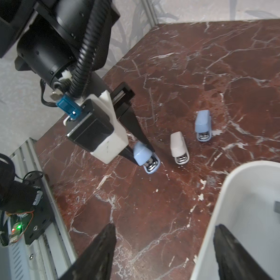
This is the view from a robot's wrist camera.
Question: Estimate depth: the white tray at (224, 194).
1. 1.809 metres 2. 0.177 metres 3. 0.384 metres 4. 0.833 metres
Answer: 2

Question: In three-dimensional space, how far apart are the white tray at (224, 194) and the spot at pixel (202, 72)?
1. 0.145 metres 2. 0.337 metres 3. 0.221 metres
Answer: 2

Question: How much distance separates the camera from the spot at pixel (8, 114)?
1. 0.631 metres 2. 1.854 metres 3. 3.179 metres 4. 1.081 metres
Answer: 1

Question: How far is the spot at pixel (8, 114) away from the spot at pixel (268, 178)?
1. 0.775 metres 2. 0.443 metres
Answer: 1

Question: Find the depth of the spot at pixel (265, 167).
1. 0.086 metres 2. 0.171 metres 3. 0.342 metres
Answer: 2

